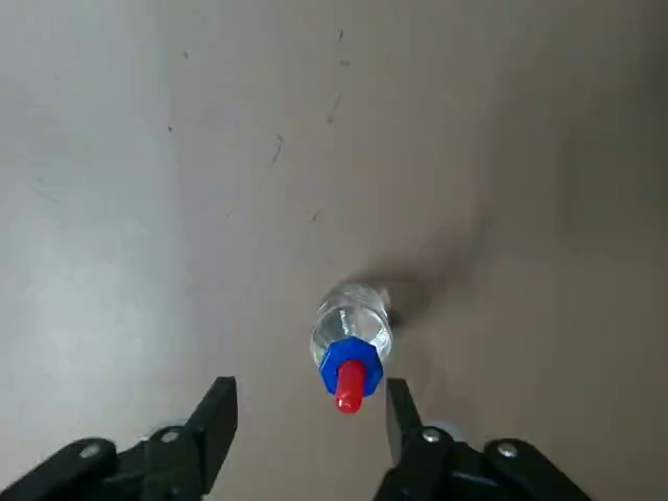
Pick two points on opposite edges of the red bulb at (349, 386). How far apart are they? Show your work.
Physical size ≈ 2.9 cm
Endpoints: (347, 414), (352, 361)
Size in the image = √((352 − 347)² + (414 − 361)²) = 53 px
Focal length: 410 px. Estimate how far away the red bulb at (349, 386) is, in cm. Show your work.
Distance from the camera = focal length × physical size ÷ size in the image = 410 × 2.9 ÷ 53 = 22.4 cm
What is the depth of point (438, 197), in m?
0.314
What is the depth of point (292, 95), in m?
0.305
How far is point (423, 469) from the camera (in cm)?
8.8
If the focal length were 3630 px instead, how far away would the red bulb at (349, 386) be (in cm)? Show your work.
Distance from the camera = focal length × physical size ÷ size in the image = 3630 × 2.9 ÷ 53 = 198.6 cm
